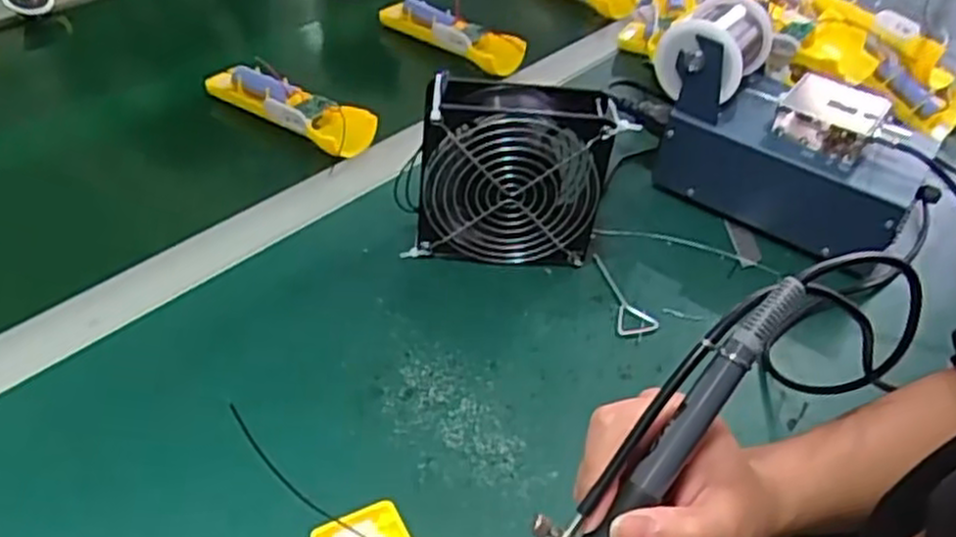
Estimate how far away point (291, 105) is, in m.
0.655
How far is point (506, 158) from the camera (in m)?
0.507
